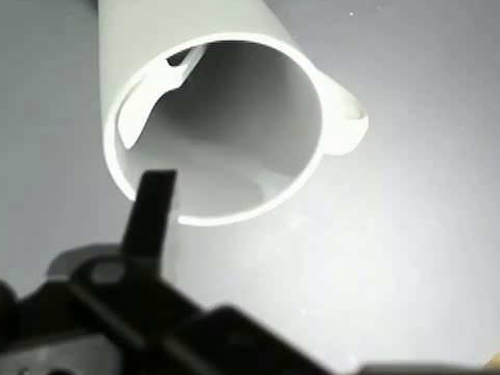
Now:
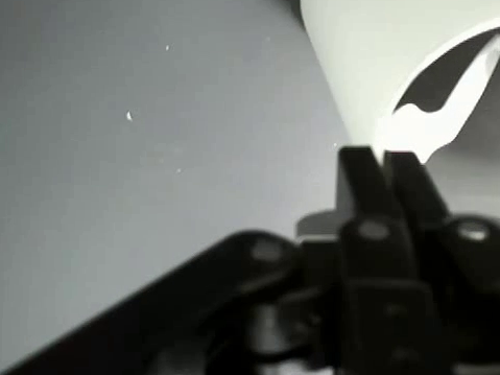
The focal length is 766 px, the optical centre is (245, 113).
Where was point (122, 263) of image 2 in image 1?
out of view
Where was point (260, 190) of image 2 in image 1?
[56, 158]
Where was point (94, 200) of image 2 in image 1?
out of view
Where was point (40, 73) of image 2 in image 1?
out of view
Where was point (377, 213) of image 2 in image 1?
on the gripper
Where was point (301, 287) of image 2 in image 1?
on the gripper
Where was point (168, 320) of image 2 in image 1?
on the gripper
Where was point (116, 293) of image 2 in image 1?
out of view
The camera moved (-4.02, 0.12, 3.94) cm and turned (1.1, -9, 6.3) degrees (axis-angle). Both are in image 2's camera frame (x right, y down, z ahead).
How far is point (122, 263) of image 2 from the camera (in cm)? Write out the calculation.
Same point in image 1: out of view, so can't triangulate
Estimated depth ≈ 39.7 cm
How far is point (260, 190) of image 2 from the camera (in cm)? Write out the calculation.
Same point in image 1: (56, 158)
Lens distortion: small
Without the rotation = (56, 158) rotated by (-1.1, 9, -6.3) degrees = (186, 185)
Shift in x = 186 - 260 = -74 px
Pixels from centre = 186 - 245 = -59 px
Depth = (focal length * move right - pixels from centre * move ahead) / shift = (766 * (-4.02) - (-59) * 3.94) / (-74) = (-3079.32 - (-232.46)) / (-74) = -2846.86 / (-74) = 38.5 cm
